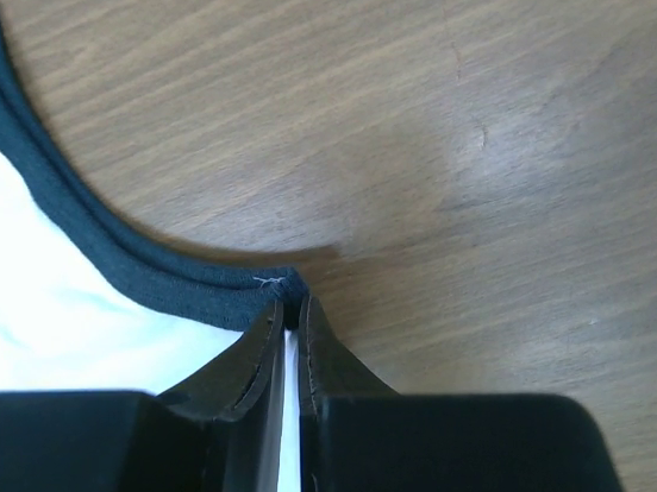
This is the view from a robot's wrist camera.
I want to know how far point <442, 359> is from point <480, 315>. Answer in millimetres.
22 millimetres
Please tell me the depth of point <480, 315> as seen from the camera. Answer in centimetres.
17.4 centimetres
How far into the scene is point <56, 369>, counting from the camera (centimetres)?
20.7 centimetres
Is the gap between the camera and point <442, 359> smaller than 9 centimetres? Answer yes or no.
no
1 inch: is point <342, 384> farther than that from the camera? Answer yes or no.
yes
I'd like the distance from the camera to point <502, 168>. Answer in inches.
6.6 inches
